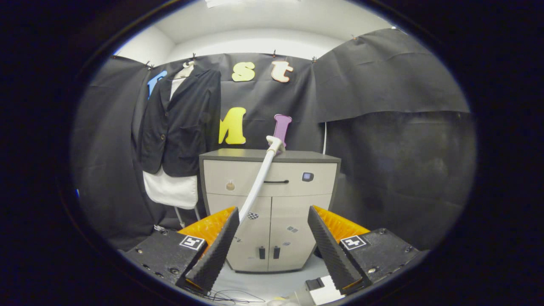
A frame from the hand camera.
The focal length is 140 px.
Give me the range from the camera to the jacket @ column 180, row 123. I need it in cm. 49.9 cm
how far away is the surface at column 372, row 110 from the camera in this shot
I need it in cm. 58.3 cm
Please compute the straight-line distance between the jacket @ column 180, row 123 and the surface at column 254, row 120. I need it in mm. 606 mm
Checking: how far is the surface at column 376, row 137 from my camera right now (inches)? 25.5 in
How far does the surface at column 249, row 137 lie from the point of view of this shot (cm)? 102.7 cm
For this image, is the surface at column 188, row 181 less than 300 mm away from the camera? no
